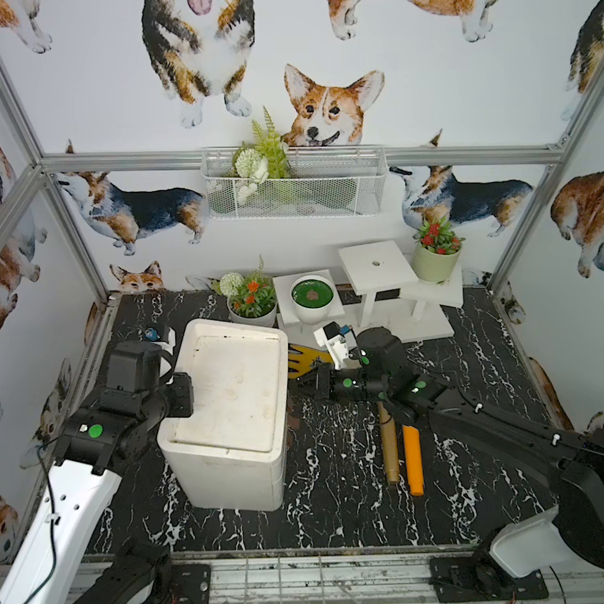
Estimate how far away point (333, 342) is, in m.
0.752
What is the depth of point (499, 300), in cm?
127.2
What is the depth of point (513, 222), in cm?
110.8
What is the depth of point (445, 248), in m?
0.971
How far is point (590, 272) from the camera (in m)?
0.909
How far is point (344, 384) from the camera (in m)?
0.703
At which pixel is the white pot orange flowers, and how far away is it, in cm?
(252, 298), 97.7 cm
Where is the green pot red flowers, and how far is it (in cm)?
(437, 249), 97.2 cm
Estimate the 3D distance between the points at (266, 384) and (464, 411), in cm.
33.7
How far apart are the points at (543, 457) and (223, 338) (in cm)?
55.8
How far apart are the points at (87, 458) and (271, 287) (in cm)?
65.4
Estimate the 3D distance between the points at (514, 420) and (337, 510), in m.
0.444
